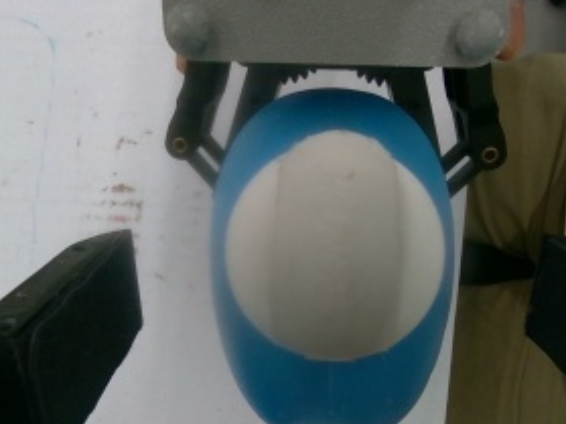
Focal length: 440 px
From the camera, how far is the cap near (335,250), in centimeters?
Maybe 5.7 cm.
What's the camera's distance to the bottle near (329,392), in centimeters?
That's 7.6 cm.
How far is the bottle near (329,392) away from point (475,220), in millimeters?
That's roughly 399 mm.
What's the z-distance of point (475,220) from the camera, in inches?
It's roughly 16.9 in from the lens.
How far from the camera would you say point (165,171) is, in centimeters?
31.2 cm.
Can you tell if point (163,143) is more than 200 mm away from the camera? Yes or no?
Yes
